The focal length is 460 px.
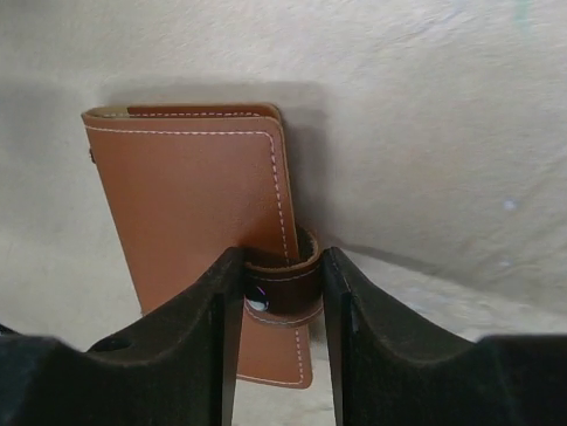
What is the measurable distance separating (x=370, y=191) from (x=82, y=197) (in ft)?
0.414

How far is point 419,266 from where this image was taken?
150mm

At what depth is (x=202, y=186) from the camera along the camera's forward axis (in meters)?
0.144

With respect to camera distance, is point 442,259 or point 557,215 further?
point 442,259

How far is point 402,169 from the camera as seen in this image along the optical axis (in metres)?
0.136

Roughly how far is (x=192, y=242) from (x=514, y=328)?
110mm

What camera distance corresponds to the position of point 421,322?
86 millimetres

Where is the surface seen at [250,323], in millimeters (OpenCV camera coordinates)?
(-12, 39, 164)

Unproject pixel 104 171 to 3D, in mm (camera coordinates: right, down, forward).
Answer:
(-62, -14, 158)

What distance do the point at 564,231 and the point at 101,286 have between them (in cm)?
19.7

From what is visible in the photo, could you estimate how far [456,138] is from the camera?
0.126m

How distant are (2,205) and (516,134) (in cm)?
22.6

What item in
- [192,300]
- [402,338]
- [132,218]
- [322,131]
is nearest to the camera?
[402,338]

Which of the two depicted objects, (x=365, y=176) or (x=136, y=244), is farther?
(x=136, y=244)

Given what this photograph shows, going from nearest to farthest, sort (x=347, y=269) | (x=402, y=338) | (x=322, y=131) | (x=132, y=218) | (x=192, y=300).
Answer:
(x=402, y=338)
(x=192, y=300)
(x=347, y=269)
(x=322, y=131)
(x=132, y=218)

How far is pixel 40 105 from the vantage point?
0.596 feet

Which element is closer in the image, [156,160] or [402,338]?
[402,338]

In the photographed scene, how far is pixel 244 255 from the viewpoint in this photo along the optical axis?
0.489ft

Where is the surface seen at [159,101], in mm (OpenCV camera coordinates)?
(-43, -39, 158)

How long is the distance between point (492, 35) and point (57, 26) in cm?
14.1

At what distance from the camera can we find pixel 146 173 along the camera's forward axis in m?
0.150

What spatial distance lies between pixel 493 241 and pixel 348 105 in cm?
5.9

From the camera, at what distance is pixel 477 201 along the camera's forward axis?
0.433ft
